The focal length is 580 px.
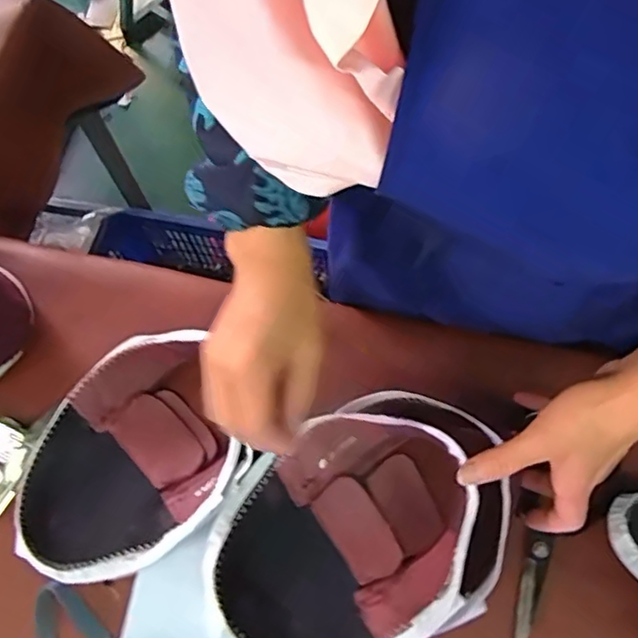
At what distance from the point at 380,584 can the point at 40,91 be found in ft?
2.618

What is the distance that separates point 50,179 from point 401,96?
85.4 centimetres

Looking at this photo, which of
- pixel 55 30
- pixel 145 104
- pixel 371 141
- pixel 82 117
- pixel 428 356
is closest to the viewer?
pixel 371 141

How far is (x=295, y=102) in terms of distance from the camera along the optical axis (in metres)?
0.240

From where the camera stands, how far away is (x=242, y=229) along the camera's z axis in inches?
15.39

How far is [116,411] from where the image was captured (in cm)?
53.6

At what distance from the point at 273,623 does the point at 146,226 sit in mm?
904

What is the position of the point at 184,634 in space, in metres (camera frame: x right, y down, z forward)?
(-0.112, 0.263, 0.484)

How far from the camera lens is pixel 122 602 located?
0.493 metres

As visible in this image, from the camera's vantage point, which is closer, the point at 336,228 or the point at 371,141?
the point at 371,141

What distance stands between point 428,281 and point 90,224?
43.28 inches

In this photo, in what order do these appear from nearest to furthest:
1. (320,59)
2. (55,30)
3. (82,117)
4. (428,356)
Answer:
(320,59) → (428,356) → (55,30) → (82,117)

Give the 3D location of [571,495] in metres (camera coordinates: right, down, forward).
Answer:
(0.183, 0.127, 0.418)

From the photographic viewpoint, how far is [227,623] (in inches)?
16.79

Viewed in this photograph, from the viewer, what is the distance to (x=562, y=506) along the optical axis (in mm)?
433

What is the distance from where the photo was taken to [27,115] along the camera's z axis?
830 mm

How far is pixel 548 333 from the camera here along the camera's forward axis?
44.5 cm

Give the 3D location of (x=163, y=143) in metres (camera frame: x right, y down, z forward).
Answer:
(-0.505, -0.570, 1.878)

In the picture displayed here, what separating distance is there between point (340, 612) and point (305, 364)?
8.41 inches

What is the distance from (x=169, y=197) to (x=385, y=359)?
4.914ft

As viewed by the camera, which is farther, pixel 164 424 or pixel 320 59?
pixel 164 424

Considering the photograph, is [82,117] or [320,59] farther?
[82,117]

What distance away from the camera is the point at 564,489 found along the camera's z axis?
417 mm
